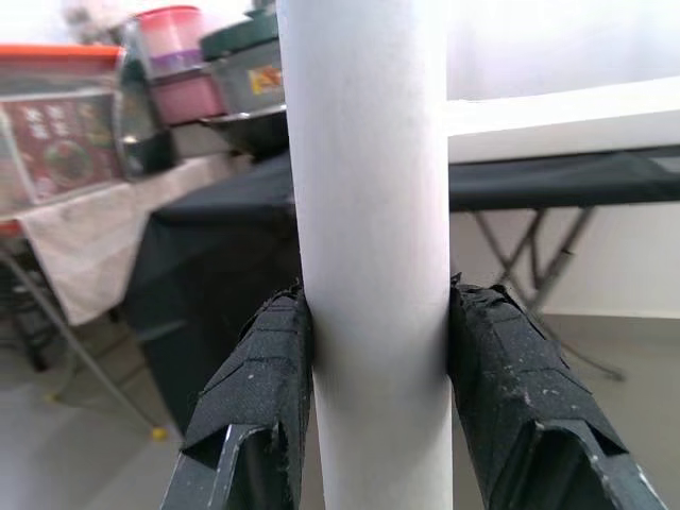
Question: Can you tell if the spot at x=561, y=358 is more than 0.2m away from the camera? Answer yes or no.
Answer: no

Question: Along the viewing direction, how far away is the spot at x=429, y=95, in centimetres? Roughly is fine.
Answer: 8cm

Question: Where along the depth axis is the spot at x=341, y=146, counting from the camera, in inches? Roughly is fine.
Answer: 3in

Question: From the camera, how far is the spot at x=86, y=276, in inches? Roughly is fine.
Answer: 34in

